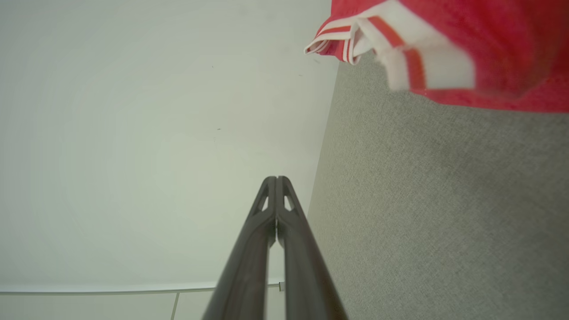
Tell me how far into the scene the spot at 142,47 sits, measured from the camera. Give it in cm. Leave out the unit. 43.5
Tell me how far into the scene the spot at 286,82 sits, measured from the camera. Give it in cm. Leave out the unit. 51.6
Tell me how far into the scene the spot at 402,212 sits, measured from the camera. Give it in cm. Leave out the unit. 19.3
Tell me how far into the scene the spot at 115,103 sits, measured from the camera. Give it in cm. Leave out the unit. 48.3
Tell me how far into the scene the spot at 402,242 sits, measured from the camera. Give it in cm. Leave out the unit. 19.2
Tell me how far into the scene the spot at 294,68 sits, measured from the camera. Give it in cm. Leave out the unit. 50.0
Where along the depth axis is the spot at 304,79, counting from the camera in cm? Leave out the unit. 51.5
